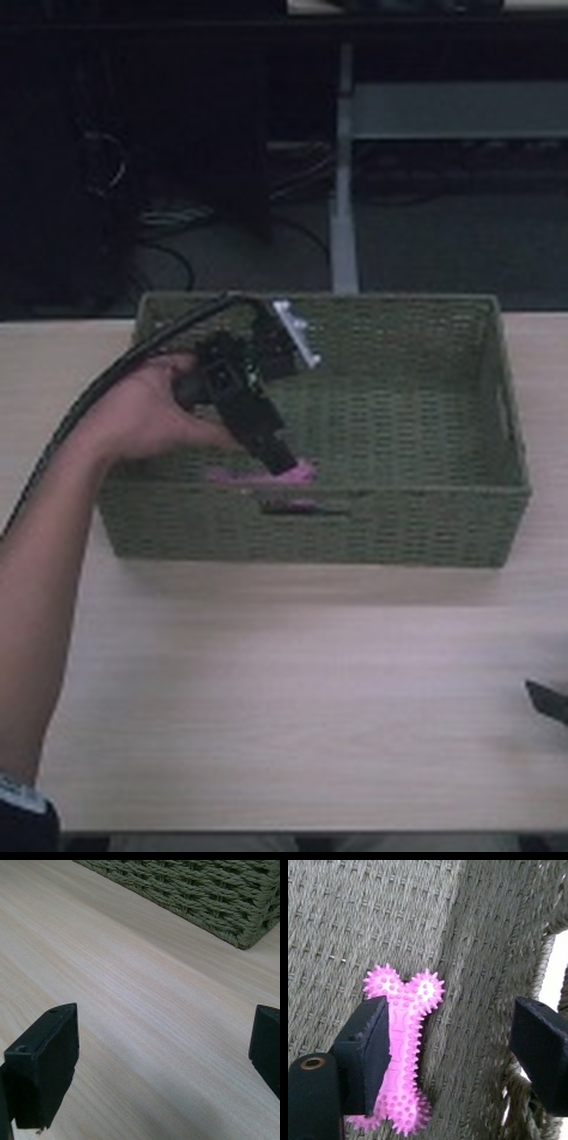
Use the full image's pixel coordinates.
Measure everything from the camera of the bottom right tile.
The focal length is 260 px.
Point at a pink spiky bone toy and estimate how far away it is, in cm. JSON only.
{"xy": [405, 1054], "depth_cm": 17.9}
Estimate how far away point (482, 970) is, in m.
0.214
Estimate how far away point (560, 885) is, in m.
0.152
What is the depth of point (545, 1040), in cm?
7.9
